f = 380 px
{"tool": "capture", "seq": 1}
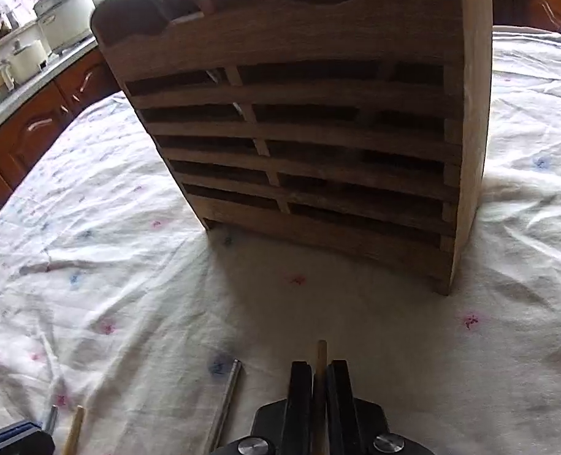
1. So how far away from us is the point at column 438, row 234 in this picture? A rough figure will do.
Relative to the camera, the point at column 438, row 234 sits at a depth of 13 cm.
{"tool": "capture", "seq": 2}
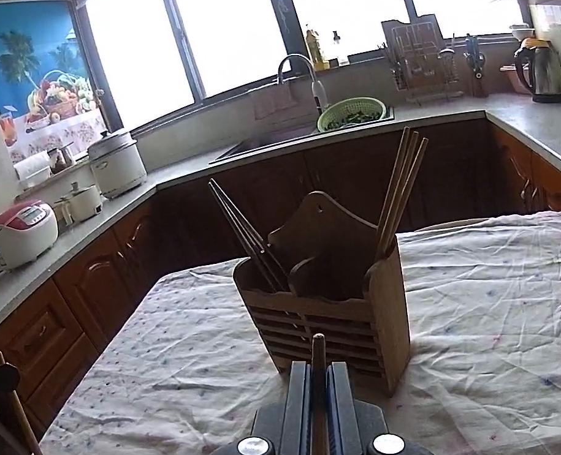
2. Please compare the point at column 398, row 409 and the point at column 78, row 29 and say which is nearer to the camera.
Of the point at column 398, row 409 and the point at column 78, row 29, nearest the camera position is the point at column 398, row 409.
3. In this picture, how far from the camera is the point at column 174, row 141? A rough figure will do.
In camera coordinates, the point at column 174, row 141 has a depth of 225 cm.
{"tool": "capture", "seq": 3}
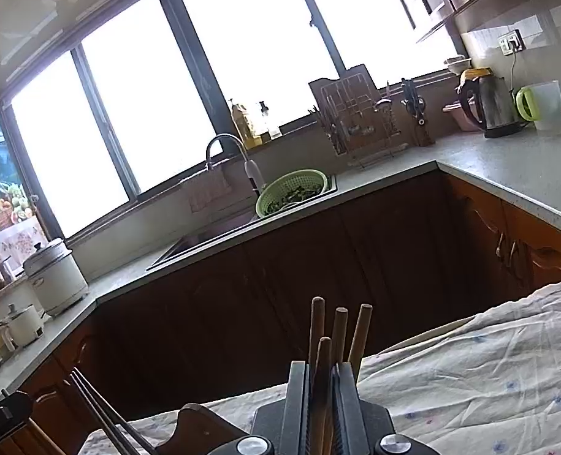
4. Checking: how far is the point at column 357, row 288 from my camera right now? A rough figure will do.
The camera sees the point at column 357, row 288 at a depth of 132 cm.
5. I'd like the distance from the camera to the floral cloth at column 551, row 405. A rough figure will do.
Seen from the camera, the floral cloth at column 551, row 405 lies at a depth of 25 cm.
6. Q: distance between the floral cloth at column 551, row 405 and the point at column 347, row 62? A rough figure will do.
distance from the floral cloth at column 551, row 405 to the point at column 347, row 62 is roughly 188 cm
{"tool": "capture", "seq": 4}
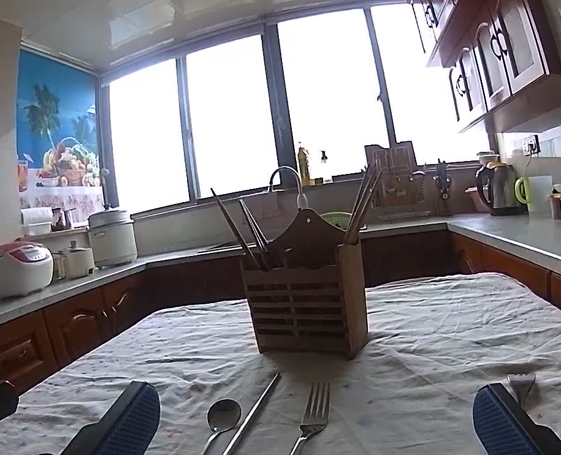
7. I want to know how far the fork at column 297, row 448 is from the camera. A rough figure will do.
In camera coordinates, the fork at column 297, row 448 has a depth of 27 cm.
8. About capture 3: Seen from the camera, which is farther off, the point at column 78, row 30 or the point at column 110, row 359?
Between the point at column 78, row 30 and the point at column 110, row 359, the object deeper in the scene is the point at column 78, row 30.
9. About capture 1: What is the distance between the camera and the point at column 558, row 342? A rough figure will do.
The point at column 558, row 342 sits 11 cm from the camera.
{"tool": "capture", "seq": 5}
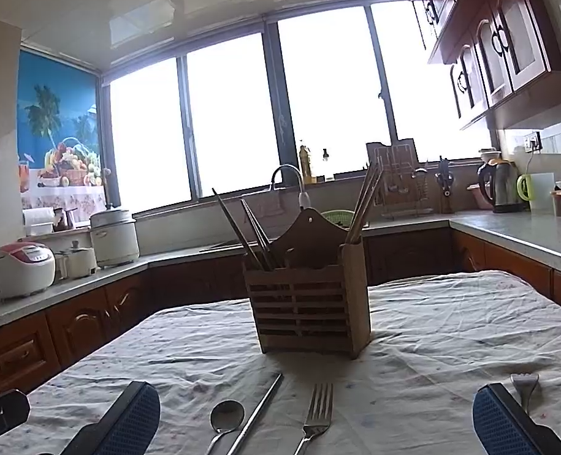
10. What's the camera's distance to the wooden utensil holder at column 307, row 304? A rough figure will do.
Relative to the camera, the wooden utensil holder at column 307, row 304 sits at a depth of 46 cm.
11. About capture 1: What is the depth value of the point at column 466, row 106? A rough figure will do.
The camera is separated from the point at column 466, row 106 by 9 cm.
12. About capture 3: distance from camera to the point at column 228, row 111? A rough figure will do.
Relative to the camera, the point at column 228, row 111 sits at a depth of 194 cm.
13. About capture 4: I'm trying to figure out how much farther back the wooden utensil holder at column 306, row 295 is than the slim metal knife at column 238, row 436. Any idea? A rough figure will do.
Measured from the camera, the wooden utensil holder at column 306, row 295 sits behind the slim metal knife at column 238, row 436 by 17 cm.
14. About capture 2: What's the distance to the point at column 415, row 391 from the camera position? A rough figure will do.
Measured from the camera, the point at column 415, row 391 is 32 cm away.
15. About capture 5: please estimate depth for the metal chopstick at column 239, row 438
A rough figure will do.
The distance between the lens and the metal chopstick at column 239, row 438 is 29 cm.
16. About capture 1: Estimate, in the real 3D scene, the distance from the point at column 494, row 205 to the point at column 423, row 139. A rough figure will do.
Straight-line distance, the point at column 494, row 205 to the point at column 423, row 139: 9 cm.
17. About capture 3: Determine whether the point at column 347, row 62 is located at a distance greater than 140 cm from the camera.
Yes.
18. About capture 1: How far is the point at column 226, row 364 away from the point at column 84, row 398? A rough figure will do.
A straight line from the point at column 226, row 364 to the point at column 84, row 398 would be 8 cm long.
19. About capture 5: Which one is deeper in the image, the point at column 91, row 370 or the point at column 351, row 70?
Comparing the point at column 91, row 370 and the point at column 351, row 70, the more distant object is the point at column 351, row 70.
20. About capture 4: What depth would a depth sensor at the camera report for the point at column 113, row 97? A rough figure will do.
The point at column 113, row 97 has a depth from the camera of 267 cm.
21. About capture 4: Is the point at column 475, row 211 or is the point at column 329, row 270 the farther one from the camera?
As for the point at column 475, row 211 and the point at column 329, row 270, the farther away is the point at column 475, row 211.
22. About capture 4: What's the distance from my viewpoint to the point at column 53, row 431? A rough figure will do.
The image puts the point at column 53, row 431 at a depth of 32 cm.
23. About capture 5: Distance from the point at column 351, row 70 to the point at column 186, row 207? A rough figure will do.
The point at column 186, row 207 and the point at column 351, row 70 are 139 cm apart.
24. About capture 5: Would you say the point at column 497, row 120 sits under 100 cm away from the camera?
No.
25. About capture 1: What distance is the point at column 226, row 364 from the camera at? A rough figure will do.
The distance between the camera and the point at column 226, row 364 comes out to 15 cm.
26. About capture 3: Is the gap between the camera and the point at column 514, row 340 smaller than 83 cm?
Yes.
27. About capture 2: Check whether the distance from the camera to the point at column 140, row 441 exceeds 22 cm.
Yes.
